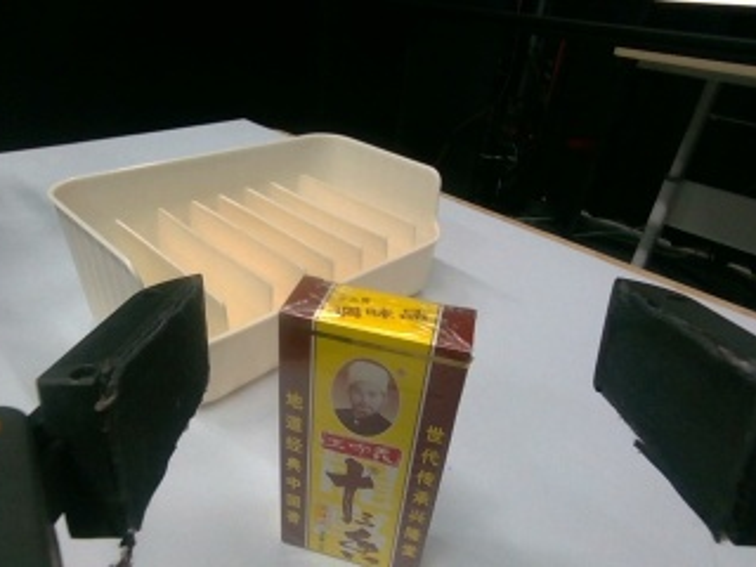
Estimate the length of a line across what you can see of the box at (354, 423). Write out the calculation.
True size ≈ 5.7 cm
Edges: (280, 408), (446, 442)
Apparent size = √((446 - 280)² + (442 - 408)²) = 169 px
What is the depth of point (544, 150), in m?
2.143
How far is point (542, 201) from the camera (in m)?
2.249
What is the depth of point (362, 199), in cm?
42.2
